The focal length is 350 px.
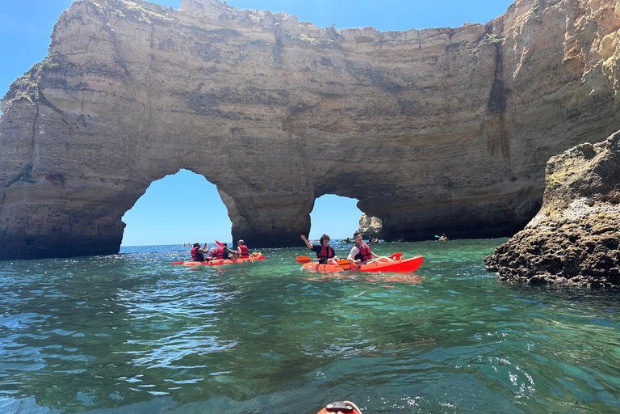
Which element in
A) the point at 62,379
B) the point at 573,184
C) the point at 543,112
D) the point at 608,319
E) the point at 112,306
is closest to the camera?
the point at 62,379

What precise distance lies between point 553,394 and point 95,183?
1113 inches

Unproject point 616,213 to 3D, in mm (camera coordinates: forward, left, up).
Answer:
(6270, -5523, -124)

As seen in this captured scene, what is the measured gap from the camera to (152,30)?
26891 mm

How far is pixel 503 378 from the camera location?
8.87 feet

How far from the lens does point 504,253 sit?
8.18 m

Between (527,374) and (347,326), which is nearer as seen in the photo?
(527,374)

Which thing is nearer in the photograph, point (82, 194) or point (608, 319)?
point (608, 319)

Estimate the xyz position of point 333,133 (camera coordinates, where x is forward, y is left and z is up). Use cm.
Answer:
(2969, -203, 631)

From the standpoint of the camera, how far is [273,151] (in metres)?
28.8

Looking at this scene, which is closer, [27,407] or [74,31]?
[27,407]

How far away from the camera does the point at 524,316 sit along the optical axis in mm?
4383

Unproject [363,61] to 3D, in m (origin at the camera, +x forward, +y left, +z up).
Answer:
(30.16, -4.65, 12.56)

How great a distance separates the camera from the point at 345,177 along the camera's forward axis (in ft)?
101

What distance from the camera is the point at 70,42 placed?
82.7 feet

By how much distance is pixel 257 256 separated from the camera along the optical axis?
1692 cm

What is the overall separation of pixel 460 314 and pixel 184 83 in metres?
27.8

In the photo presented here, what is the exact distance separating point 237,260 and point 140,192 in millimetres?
17186

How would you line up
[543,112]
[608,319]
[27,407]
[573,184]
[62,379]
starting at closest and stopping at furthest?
[27,407] → [62,379] → [608,319] → [573,184] → [543,112]

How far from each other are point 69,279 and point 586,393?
42.0ft

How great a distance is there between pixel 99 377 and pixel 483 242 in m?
22.6

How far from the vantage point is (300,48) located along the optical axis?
29.7 metres

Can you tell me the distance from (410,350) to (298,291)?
4.16 metres
